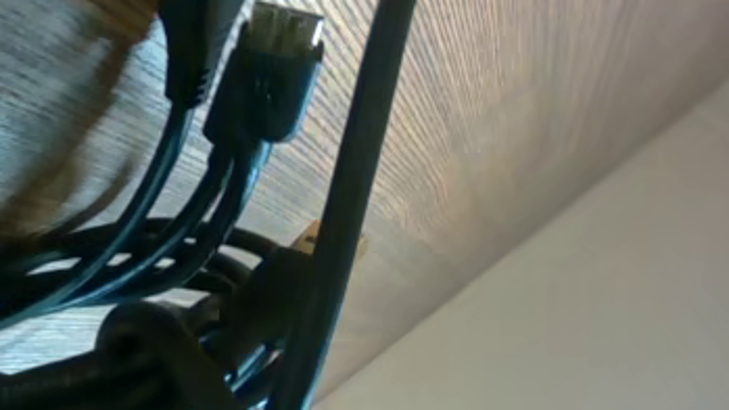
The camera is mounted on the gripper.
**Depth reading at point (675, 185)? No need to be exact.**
~89cm.

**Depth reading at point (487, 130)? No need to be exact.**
~38cm.

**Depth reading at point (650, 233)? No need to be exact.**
~88cm.

